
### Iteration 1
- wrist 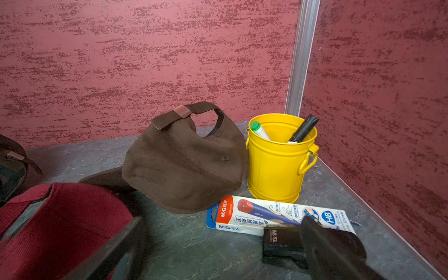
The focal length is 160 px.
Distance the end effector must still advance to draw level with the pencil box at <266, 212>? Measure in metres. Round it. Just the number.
0.10

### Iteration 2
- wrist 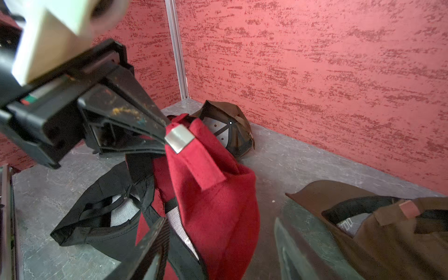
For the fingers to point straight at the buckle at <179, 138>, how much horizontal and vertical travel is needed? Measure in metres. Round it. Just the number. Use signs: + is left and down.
(0.04, -0.03)

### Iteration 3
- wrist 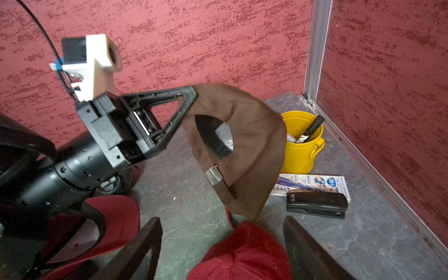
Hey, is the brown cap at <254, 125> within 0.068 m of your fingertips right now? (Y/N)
N

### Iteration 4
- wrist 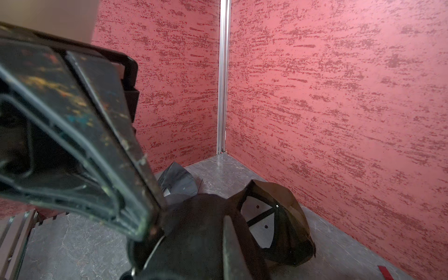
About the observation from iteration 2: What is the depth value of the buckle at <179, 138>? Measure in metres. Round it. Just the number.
0.12
